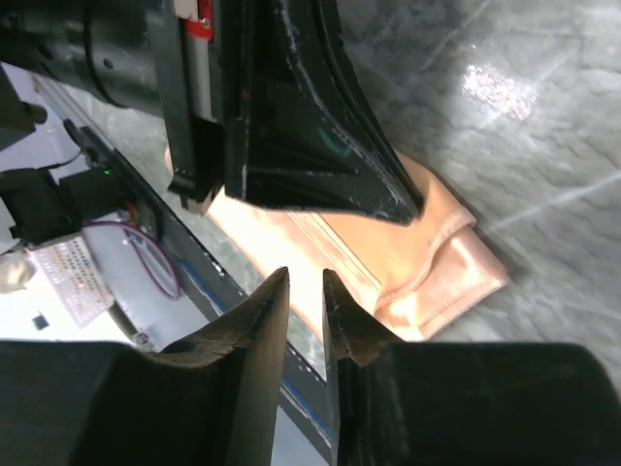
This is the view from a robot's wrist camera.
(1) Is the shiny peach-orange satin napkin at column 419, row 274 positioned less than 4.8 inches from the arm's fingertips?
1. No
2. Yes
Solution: 2
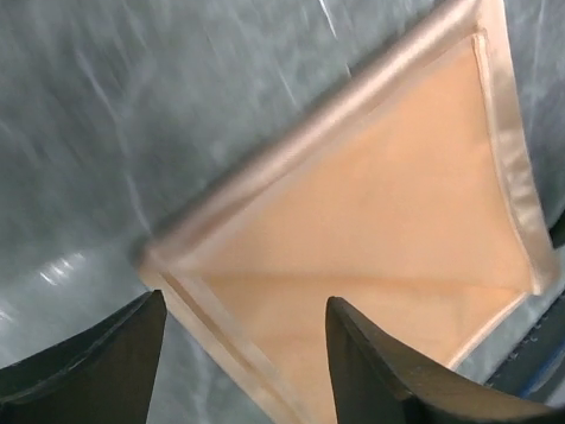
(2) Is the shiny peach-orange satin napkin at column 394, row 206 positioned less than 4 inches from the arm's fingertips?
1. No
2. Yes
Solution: 1
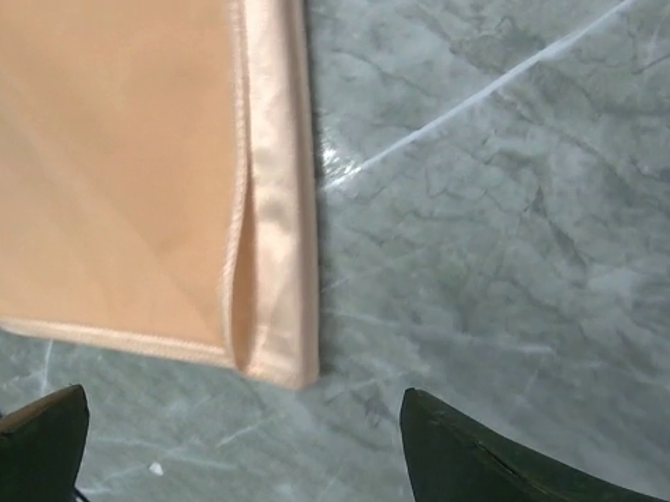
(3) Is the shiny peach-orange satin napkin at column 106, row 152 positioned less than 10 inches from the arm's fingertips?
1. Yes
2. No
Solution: 1
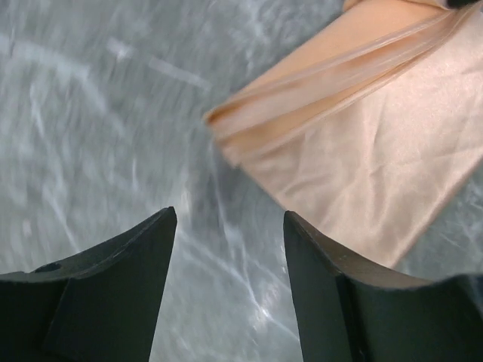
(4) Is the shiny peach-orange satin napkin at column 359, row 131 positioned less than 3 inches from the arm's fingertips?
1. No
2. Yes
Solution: 1
